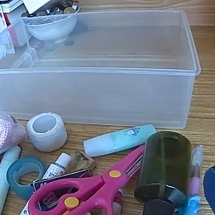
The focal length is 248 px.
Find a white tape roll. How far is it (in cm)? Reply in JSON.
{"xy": [47, 132], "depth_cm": 23.9}
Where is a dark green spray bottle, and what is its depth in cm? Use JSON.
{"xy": [163, 174], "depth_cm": 17.1}
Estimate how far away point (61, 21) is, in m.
0.366
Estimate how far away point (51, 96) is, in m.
0.256
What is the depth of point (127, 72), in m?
0.215
